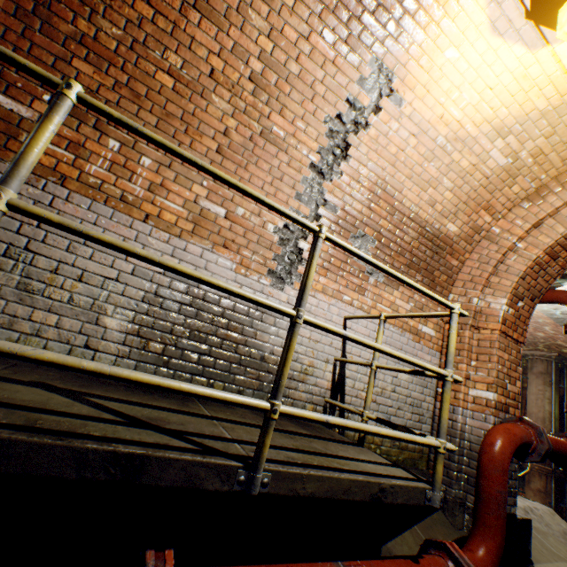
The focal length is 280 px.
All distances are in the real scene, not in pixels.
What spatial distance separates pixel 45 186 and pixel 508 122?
4614mm

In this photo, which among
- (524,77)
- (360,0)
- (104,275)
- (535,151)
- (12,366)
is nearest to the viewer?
(12,366)

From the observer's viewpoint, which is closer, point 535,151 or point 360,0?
point 360,0

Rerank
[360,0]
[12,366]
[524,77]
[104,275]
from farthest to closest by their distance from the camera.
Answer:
[524,77], [360,0], [104,275], [12,366]

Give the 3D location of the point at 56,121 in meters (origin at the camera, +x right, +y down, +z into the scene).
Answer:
(-0.85, -0.61, 1.06)

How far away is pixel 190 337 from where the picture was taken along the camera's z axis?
2549 millimetres

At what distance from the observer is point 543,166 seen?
3.59 m

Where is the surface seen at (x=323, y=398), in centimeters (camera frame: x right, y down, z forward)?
(45, 128, 315)

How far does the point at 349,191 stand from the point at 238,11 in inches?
76.9

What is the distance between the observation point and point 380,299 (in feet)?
12.2

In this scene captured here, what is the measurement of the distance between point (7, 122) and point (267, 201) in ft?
7.17

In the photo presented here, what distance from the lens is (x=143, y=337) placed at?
2.37 m

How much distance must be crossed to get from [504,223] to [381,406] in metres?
3.09

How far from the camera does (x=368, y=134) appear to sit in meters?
3.17

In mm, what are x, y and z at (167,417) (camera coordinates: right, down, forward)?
(-672, 780, 1648)

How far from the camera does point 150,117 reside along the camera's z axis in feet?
8.23

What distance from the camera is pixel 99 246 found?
2291 millimetres

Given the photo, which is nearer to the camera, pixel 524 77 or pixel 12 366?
pixel 12 366

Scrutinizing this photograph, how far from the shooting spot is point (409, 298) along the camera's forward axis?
13.0ft

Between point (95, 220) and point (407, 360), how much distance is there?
101 inches

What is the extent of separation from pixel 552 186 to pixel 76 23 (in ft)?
17.6

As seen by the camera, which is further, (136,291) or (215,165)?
(215,165)

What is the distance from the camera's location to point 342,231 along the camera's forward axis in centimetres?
344
